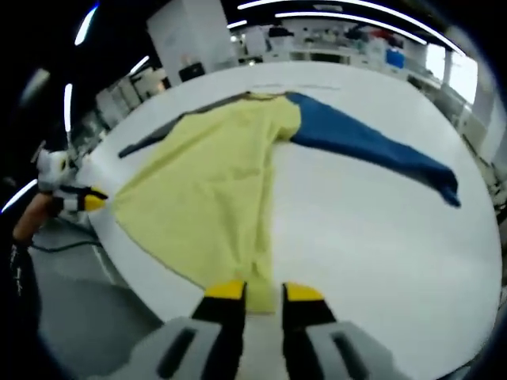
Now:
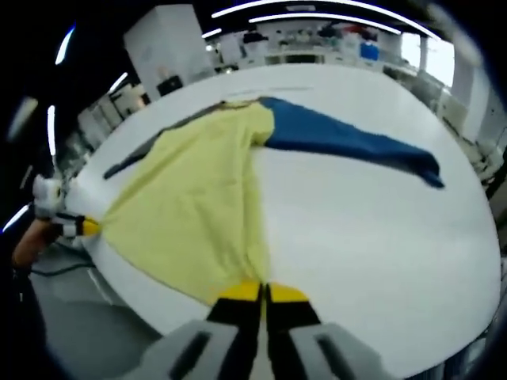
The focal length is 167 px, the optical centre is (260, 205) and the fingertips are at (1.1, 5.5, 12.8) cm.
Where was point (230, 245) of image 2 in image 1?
[245, 236]
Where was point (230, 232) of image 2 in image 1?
[247, 223]
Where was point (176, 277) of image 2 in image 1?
[185, 264]
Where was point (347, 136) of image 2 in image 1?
[372, 141]
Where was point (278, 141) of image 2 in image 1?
[304, 138]
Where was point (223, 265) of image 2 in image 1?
[236, 256]
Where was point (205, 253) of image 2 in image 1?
[219, 242]
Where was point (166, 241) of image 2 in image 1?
[180, 226]
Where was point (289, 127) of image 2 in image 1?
[316, 125]
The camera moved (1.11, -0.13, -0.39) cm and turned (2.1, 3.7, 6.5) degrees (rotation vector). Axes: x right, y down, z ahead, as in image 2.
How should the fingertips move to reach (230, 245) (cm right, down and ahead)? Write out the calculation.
Same point in image 1: (245, 236)
Lens distortion: too large to triangulate
Depth ≈ 14.8 cm
Right of the camera = (x − centre x) × depth / focal length = (230 − 260) × 14.8 / 167 = -2.7 cm
Down from the camera = (y − centre y) × depth / focal length = (245 − 205) × 14.8 / 167 = 3.5 cm
Offset = (right, down, depth) − fingertips = (-2.7, 3.5, 14.8) − (1.1, 5.5, 12.8) = (-3.8, -2.0, 2.0) cm
If I closed now, would that point be between the fingertips? no
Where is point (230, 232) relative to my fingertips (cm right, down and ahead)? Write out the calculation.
Same point in image 1: (247, 223)
Lens distortion: small
Without the rotation = (247, 223) rotated by (-2.1, -3.7, -6.5) degrees = (239, 231)
Shift in x = 239 − 230 = 9 px, too small to triangulate
Depth ≈ 15.6 cm
Right of the camera = (x − centre x) × depth / focal length = (230 − 260) × 15.6 / 167 = -2.8 cm
Down from the camera = (y − centre y) × depth / focal length = (232 − 205) × 15.6 / 167 = 2.5 cm
Offset = (right, down, depth) − fingertips = (-2.8, 2.5, 15.6) − (1.1, 5.5, 12.8) = (-3.9, -3.0, 2.8) cm
If I closed now, would that point be between the fingertips? no
